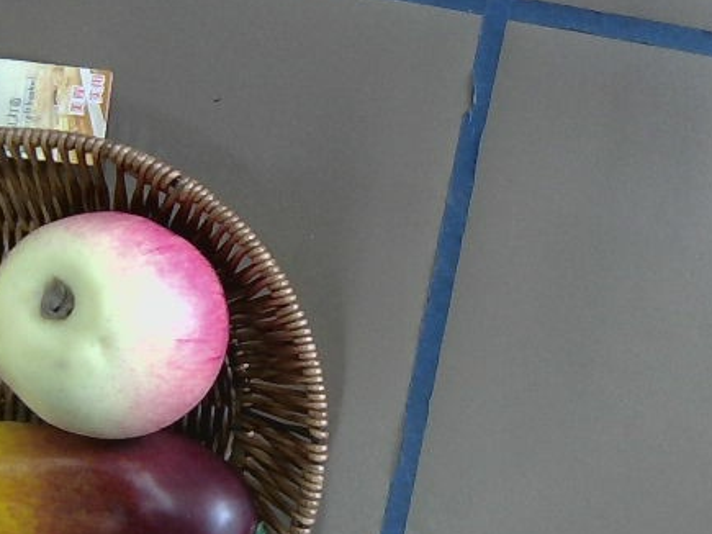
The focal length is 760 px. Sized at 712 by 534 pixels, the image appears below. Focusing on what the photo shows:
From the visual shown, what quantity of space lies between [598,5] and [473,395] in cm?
17.1

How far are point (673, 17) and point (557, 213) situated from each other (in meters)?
0.093

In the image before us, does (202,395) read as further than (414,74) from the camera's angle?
No

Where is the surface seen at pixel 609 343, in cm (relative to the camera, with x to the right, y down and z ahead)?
(10.7, 3.2, 31.7)

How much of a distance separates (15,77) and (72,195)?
0.205 ft

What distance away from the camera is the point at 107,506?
0.273 meters

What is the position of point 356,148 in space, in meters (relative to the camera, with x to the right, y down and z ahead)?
(0.000, -0.050, 0.321)

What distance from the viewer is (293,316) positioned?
285 millimetres

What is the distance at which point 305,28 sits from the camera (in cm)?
32.0

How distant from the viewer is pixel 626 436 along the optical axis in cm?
31.8

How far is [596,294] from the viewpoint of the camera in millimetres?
316

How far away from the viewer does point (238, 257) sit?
28.6 centimetres

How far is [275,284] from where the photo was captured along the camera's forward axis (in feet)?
0.931

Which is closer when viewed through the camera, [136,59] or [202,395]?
[202,395]

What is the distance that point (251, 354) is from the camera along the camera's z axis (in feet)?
0.998

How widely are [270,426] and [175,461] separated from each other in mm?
40

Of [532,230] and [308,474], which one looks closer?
[308,474]

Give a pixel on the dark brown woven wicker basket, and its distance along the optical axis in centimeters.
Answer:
[295,416], 29.3 centimeters
